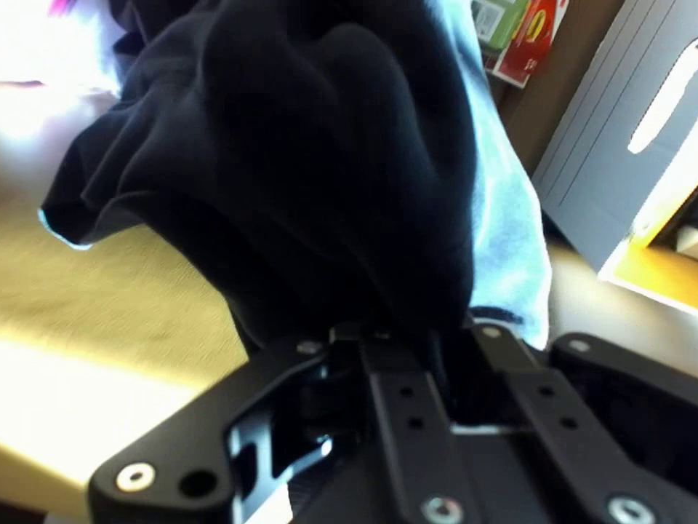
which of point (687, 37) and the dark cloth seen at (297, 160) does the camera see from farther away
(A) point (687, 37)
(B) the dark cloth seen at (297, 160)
(A)
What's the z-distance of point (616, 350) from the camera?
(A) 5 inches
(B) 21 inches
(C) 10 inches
(A)
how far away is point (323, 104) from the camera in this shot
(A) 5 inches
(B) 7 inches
(A)
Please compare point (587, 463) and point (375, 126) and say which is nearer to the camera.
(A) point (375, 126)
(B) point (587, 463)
(B)
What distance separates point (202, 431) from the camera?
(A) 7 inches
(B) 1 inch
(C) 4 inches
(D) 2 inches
(C)
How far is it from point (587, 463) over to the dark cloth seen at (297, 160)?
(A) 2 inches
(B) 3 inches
(B)
